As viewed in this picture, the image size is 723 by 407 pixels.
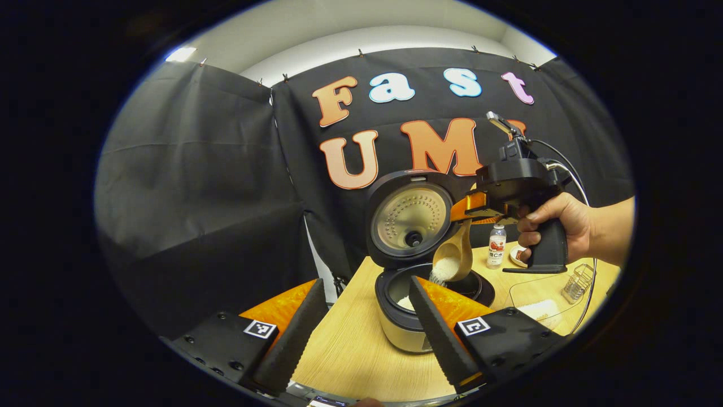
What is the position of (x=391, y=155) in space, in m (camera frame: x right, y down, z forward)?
(0.138, -0.267, 0.802)

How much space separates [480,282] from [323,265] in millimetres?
1033

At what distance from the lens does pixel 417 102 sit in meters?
0.703

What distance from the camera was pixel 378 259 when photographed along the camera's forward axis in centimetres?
41.1

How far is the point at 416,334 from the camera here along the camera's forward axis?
214mm

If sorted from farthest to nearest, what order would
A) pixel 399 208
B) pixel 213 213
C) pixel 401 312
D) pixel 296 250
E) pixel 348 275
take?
pixel 348 275 → pixel 296 250 → pixel 213 213 → pixel 399 208 → pixel 401 312

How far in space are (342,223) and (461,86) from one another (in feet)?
3.588

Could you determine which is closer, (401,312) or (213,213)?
(401,312)

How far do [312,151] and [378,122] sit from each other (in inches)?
16.16

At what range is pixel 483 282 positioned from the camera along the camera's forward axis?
0.274 metres

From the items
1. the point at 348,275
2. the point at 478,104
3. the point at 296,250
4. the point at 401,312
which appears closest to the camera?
the point at 401,312

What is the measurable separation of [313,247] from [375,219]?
849 millimetres

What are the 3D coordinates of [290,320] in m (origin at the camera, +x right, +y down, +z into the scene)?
(-0.040, 0.073, 0.076)

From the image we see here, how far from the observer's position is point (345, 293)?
549 millimetres

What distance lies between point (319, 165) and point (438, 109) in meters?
0.706

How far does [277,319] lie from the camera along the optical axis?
0.076 meters

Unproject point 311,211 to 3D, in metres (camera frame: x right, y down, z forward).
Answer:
(-0.299, 0.033, 1.038)

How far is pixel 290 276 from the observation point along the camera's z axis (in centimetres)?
85.5

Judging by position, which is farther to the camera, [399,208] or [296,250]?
[296,250]

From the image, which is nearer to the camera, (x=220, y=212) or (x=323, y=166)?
(x=220, y=212)

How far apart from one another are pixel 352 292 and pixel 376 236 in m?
0.305

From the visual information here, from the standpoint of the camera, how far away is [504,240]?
483 mm

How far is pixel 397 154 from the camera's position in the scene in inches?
31.22
